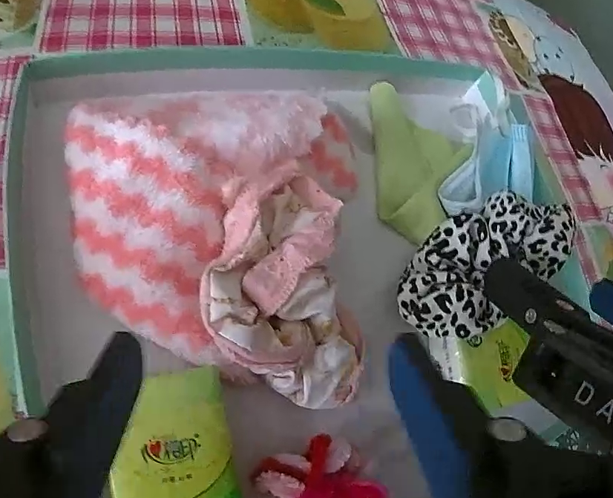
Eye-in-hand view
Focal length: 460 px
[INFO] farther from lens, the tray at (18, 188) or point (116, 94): Point (116, 94).
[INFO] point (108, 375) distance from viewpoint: 8.5 centimetres.
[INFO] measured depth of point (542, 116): 34.7 centimetres.
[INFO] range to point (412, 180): 24.1 centimetres.
